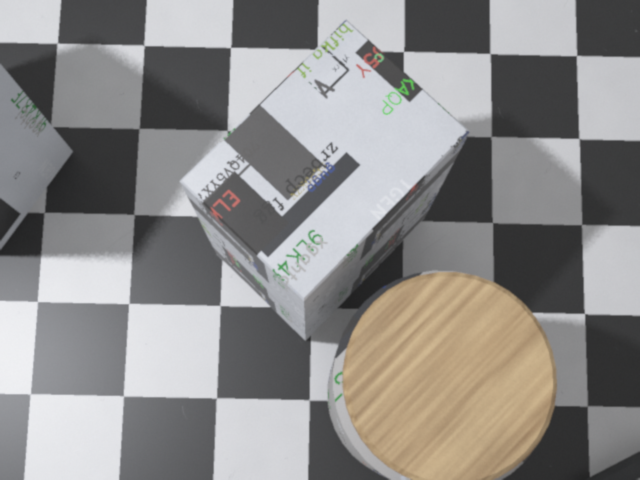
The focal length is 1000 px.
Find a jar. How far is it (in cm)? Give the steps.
Pixel: (442, 380)
Edge pixels: (329, 375), (556, 375)
Size in the image = 556 - 329 = 227 px
Real size: about 8.8 cm
Distance = focal length * real size / size in the image = 1000 * 8.8 / 227 = 38.8 cm
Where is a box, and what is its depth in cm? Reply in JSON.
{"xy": [324, 177], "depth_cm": 38.0}
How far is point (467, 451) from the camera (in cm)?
37.0
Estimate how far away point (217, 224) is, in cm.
39.8
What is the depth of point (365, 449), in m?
0.387
